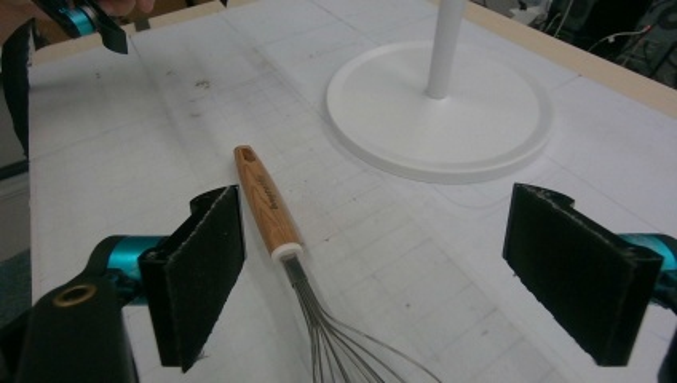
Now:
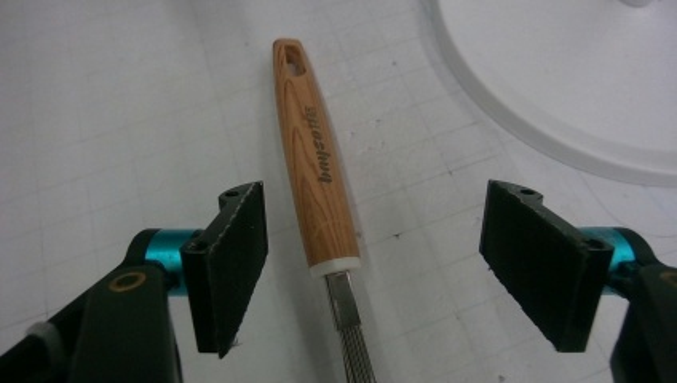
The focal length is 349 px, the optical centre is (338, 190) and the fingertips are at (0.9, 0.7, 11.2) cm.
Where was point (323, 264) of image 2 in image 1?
[277, 249]
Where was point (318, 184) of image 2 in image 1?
[270, 210]
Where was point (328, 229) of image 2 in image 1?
[278, 230]
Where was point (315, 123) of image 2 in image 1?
[264, 182]
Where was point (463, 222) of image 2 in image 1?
[366, 224]
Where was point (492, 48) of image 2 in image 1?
[365, 130]
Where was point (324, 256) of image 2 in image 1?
[278, 244]
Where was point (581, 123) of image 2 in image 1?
[423, 157]
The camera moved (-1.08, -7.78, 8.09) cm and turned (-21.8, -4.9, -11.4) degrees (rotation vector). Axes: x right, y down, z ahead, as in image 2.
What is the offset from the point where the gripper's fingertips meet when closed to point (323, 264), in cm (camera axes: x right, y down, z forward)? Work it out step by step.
Same point in image 1: (277, 249)
Lens distortion: small
With the camera's turn undone = (277, 249) rotated by (21.8, 4.9, 11.4) degrees = (310, 105)
Disparity in y = 105 − 264 = -159 px
Pixels from centre = 105 − 190 = -85 px
Depth = (focal length × move down − pixels from centre × move ahead) ÷ disparity = (349 × (-7.78) − (-85) × 8.09) ÷ (-159) = (-2715.22 − (-687.65)) ÷ (-159) = -2027.57 ÷ (-159) = 12.8 cm
Right of the camera = (x − centre x) × depth ÷ focal length = (323 − 338) × 12.8 ÷ 349 = -0.6 cm
Down from the camera = (y − centre y) × depth ÷ focal length = (264 − 190) × 12.8 ÷ 349 = 2.7 cm
Offset = (right, down, depth) − fingertips = (-0.6, 2.7, 12.8) − (0.9, 0.7, 11.2) = (-1.5, 2.0, 1.6) cm
Between the fingers? no
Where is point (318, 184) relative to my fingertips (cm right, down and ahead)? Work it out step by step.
Same point in image 1: (270, 210)
Lens distortion: small
With the camera's turn undone = (270, 210) rotated by (21.8, 4.9, 11.4) degrees = (309, 63)
Disparity in y = 63 − 184 = -121 px
Pixels from centre = 63 − 190 = -127 px
Depth = (focal length × move down − pixels from centre × move ahead) ÷ disparity = (349 × (-7.78) − (-127) × 8.09) ÷ (-121) = (-2715.22 − (-1027.43)) ÷ (-121) = -1687.79 ÷ (-121) = 13.9 cm
Right of the camera = (x − centre x) × depth ÷ focal length = (318 − 338) × 13.9 ÷ 349 = -0.8 cm
Down from the camera = (y − centre y) × depth ÷ focal length = (184 − 190) × 13.9 ÷ 349 = -0.2 cm
Offset = (right, down, depth) − fingertips = (-0.8, -0.2, 13.9) − (0.9, 0.7, 11.2) = (-1.7, -0.9, 2.7) cm
Between the fingers? no
